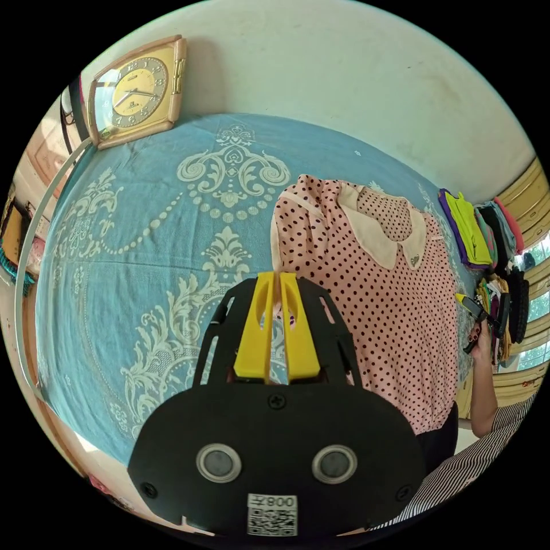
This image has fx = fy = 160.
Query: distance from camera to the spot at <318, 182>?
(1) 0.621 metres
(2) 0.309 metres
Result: 2
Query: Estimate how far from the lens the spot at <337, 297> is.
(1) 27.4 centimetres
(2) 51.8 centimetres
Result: 1
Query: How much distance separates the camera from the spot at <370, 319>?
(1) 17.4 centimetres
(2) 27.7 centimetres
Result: 2
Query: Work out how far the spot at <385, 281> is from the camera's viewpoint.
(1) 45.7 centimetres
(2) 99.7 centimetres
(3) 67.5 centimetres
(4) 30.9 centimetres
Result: 4
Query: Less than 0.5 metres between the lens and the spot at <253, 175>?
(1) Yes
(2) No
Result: 1
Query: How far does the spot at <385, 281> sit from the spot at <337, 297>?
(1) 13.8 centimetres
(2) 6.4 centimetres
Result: 1
